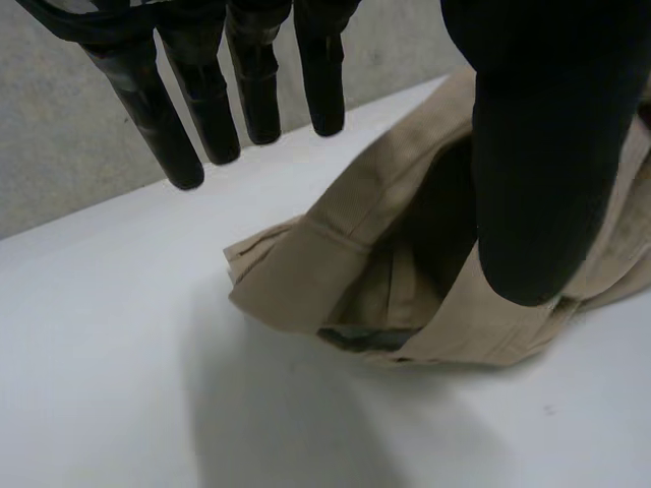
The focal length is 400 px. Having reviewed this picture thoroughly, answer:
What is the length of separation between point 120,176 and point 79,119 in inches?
3.67

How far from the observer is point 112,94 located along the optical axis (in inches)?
22.25

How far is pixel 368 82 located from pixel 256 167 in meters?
0.286

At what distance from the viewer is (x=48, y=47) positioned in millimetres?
518

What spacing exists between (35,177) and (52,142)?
0.057 meters

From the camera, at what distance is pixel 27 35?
50.6 centimetres

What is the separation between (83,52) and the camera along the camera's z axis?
0.535 meters

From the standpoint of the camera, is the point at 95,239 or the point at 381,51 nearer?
the point at 95,239

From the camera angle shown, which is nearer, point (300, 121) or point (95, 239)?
point (95, 239)

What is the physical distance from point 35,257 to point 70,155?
0.556ft

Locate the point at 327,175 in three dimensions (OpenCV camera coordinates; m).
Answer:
(0.001, -0.087, 0.484)

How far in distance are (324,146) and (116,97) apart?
30.8 centimetres

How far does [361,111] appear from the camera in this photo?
687mm

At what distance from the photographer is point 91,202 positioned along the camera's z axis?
0.604 meters

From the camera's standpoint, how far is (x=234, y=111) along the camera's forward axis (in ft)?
2.091

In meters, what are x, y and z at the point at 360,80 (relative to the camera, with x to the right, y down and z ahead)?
(0.060, -0.294, 0.701)

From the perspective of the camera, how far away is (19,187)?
22.21 inches

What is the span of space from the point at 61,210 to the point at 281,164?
1.122 feet

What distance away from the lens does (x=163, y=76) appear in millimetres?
580

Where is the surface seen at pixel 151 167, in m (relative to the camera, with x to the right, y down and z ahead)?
(-0.274, -0.125, 0.620)
